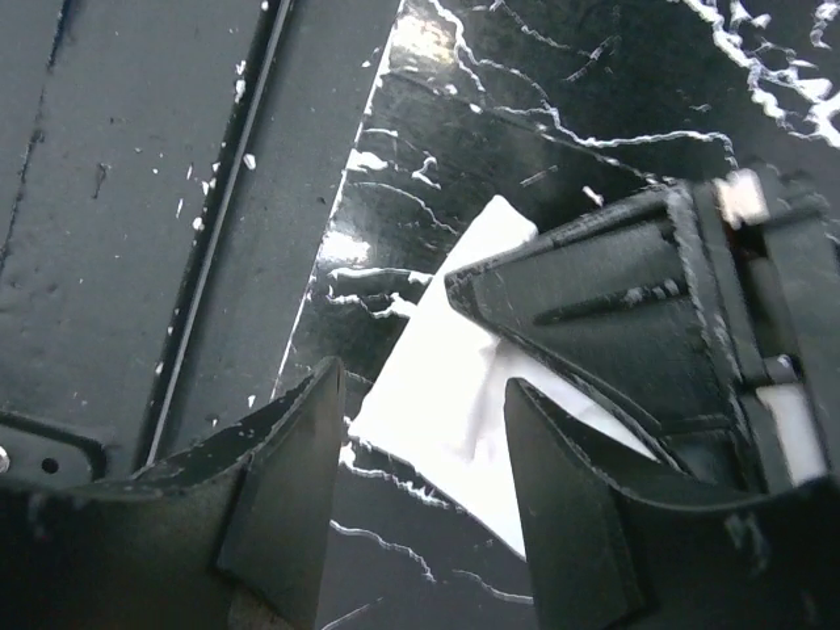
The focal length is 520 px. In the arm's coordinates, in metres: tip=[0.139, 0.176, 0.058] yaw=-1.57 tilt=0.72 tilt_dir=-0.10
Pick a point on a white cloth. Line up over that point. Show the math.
White cloth: at (433, 410)
Where the gripper would land: (410, 354)
Error right in the image ≈ 0.007 m
Error up in the image ≈ -0.019 m
Image right, in the arm's axes = (cos(yaw), sin(yaw)) = (cos(-1.57), sin(-1.57)) = (0.001, -1.000)
Image up, in the arm's axes = (-sin(yaw), cos(yaw)) = (1.000, 0.001)
Move = error right × image right + error up × image up = 0.007 × (0.001, -1.000) + (-0.019) × (1.000, 0.001) = (-0.019, -0.007) m
Goal = tip + move = (0.139, 0.176) + (-0.019, -0.007) = (0.120, 0.169) m
Length of the move = √((-0.019)² + (-0.007)²) = 0.02025 m
Lined up to begin with (within 0.02 m)? 0.02025 ≥ 0.02, so no
